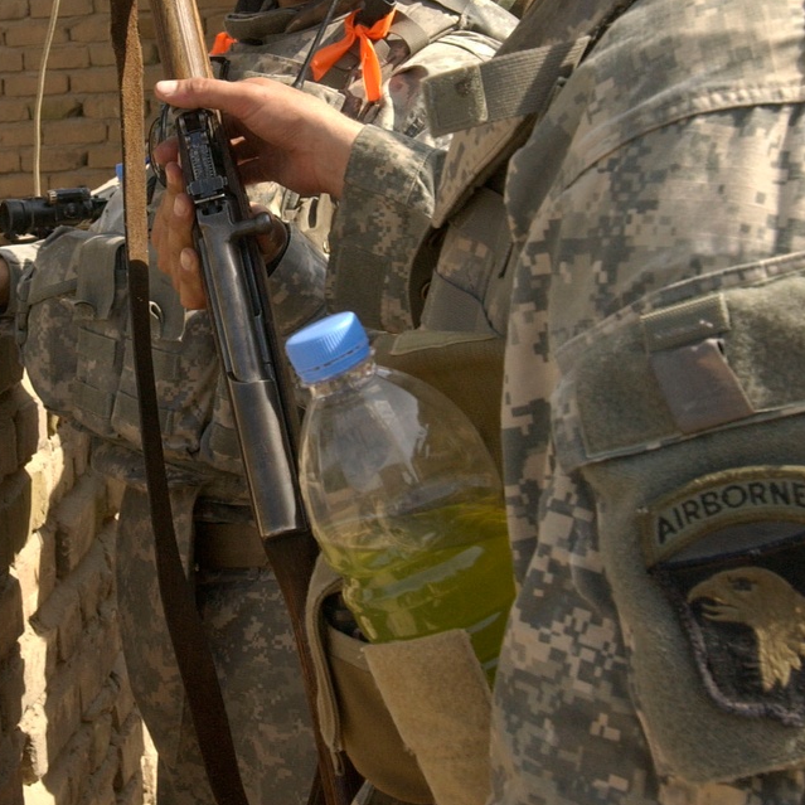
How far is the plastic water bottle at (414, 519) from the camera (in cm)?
105.1
